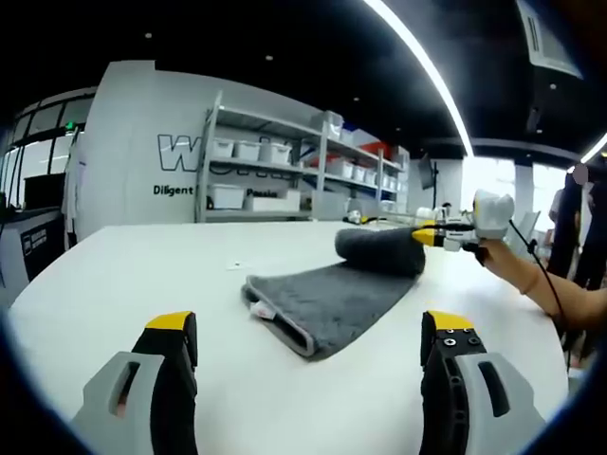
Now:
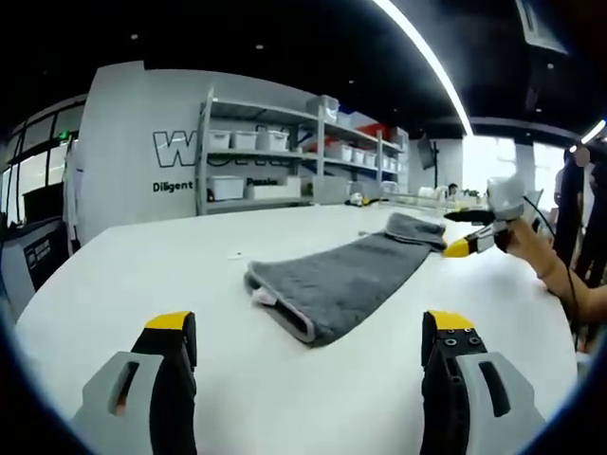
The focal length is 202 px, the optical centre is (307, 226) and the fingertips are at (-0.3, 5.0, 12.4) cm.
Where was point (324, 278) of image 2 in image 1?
[322, 293]
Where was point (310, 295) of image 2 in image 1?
[308, 310]
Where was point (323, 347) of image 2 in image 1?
[321, 361]
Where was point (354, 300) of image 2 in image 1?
[350, 317]
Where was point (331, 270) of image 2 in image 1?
[328, 286]
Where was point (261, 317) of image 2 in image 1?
[259, 330]
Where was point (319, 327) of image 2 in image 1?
[318, 341]
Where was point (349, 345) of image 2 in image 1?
[345, 360]
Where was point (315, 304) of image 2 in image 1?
[313, 319]
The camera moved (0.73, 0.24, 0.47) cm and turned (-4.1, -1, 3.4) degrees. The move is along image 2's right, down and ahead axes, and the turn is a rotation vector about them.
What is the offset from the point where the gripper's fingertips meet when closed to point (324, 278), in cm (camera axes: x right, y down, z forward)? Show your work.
Match in image 1: (322, 293)
Lens distortion: small
With the camera's turn undone = (322, 293) rotated by (4.1, 1, -3.4) degrees = (329, 276)
Parallax in x = 329 - 324 = 5 px, too small to triangulate
Depth by eye: about 26.9 cm
Right of the camera = (x - centre x) * depth / focal length = (324 - 307) * 26.9 / 202 = 2.3 cm
Down from the camera = (y - centre y) * depth / focal length = (278 - 226) * 26.9 / 202 = 6.9 cm
Offset = (right, down, depth) - fingertips = (2.3, 6.9, 26.9) - (-0.3, 5.0, 12.4) = (2.6, 1.9, 14.5) cm
Between the fingers? no
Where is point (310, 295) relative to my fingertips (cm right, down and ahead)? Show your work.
Match in image 1: (308, 310)
Lens distortion: small
With the camera's turn undone = (308, 310) rotated by (4.1, 1, -3.4) degrees = (316, 293)
Parallax in x = 316 - 310 = 6 px, too small to triangulate
Depth by eye: about 22.7 cm
Right of the camera: about 0.3 cm
Down from the camera: about 8.0 cm
Offset = (right, down, depth) - fingertips = (0.3, 8.0, 22.7) - (-0.3, 5.0, 12.4) = (0.6, 3.0, 10.3) cm
Between the fingers? no
